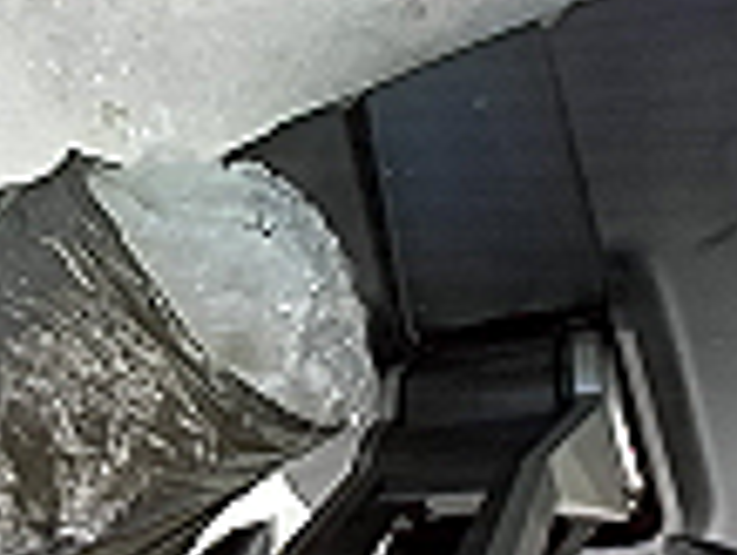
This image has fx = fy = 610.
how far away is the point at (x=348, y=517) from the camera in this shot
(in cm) 35.4 centimetres
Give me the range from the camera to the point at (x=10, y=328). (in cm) 28.4 centimetres
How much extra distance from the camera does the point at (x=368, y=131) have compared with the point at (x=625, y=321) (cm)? 13.8 centimetres
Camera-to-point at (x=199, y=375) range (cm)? 29.5 centimetres
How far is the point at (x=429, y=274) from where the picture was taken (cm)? 56.0 centimetres
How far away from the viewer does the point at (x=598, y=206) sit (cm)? 44.1 centimetres
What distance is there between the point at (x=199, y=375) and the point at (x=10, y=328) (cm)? 8.7 centimetres
